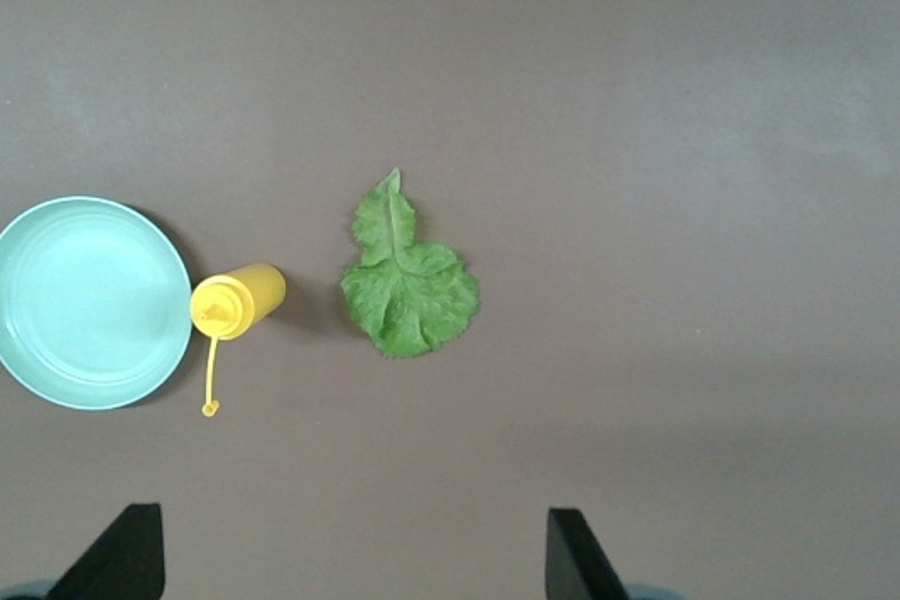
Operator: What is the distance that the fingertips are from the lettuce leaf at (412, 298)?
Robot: My estimate: 44.3 centimetres.
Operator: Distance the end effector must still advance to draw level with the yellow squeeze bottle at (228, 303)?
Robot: Approx. 30.5 centimetres.
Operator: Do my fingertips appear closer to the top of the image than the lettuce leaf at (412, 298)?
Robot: No.
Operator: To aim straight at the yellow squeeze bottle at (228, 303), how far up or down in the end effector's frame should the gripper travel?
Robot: Looks like 1.2 centimetres up.
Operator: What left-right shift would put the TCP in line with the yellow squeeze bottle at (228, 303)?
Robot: 11.1 centimetres left, roughly.
